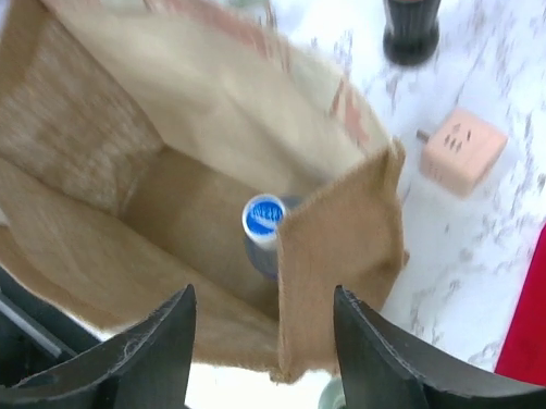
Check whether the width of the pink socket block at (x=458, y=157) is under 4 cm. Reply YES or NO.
NO

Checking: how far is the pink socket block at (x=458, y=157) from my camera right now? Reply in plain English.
Roughly 39.2 cm from the viewpoint.

